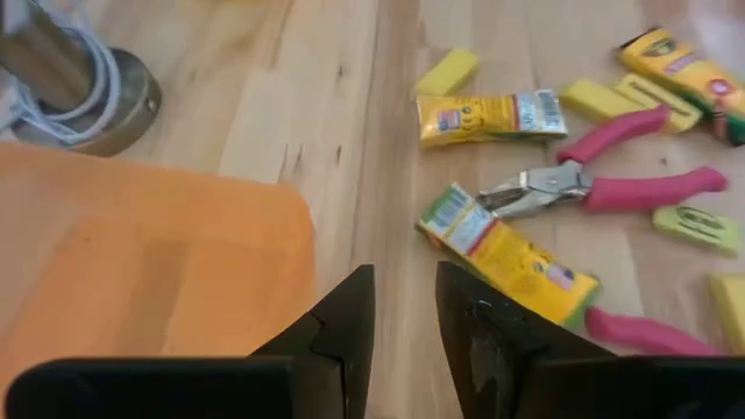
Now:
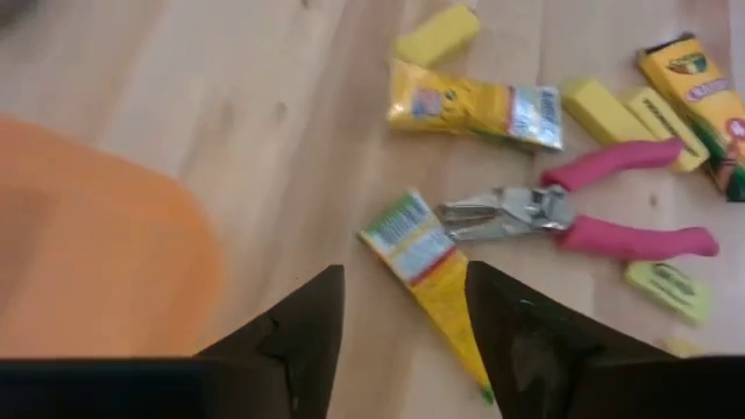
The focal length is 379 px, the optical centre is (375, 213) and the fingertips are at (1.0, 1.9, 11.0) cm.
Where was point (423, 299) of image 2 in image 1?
[479, 264]
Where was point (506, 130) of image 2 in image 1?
[517, 127]
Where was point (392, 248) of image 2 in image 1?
[446, 229]
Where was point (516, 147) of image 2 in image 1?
[529, 140]
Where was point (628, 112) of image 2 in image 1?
[617, 95]
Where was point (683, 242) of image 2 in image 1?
[692, 182]
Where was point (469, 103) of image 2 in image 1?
[482, 112]
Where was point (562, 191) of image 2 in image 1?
[576, 164]
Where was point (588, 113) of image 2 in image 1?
[582, 102]
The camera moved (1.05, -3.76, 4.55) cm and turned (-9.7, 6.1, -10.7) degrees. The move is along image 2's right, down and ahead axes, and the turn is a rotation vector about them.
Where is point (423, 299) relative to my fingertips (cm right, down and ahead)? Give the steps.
Match in image 1: (479, 264)
Lens distortion: small
With the camera's turn undone = (479, 264) rotated by (9.7, -6.1, 10.7) degrees = (431, 214)
Parallax in y = 214 - 299 = -85 px
Pixels from centre = 214 - 213 = 1 px
Depth = (focal length * move down - pixels from centre * move ahead) / parallax = (379 * (-3.76) - 1 * 4.55) / (-85) = (-1425.04 - 4.55) / (-85) = -1429.59 / (-85) = 16.8 cm
Right of the camera = (x - centre x) * depth / focal length = (423 - 375) * 16.8 / 379 = 2.1 cm
Down from the camera = (y - centre y) * depth / focal length = (299 - 213) * 16.8 / 379 = 3.8 cm
Offset = (right, down, depth) - fingertips = (2.1, 3.8, 16.8) - (1.0, 1.9, 11.0) = (1.1, 1.9, 5.8) cm
Would closing now pinch that exact spot? no
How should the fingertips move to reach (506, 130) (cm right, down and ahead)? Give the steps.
Match in image 1: (517, 127)
Lens distortion: small
With the camera's turn undone = (517, 127) rotated by (9.7, -6.1, 10.7) degrees = (498, 86)
Parallax in y = 86 - 130 = -44 px
Pixels from centre = 86 - 213 = -127 px
Depth = (focal length * move down - pixels from centre * move ahead) / parallax = (379 * (-3.76) - (-127) * 4.55) / (-44) = (-1425.04 - (-577.85)) / (-44) = -847.19 / (-44) = 19.3 cm
Right of the camera = (x - centre x) * depth / focal length = (506 - 375) * 19.3 / 379 = 6.7 cm
Down from the camera = (y - centre y) * depth / focal length = (130 - 213) * 19.3 / 379 = -4.2 cm
Offset = (right, down, depth) - fingertips = (6.7, -4.2, 19.3) - (1.0, 1.9, 11.0) = (5.7, -6.1, 8.3) cm
Would closing now pinch that exact spot? no
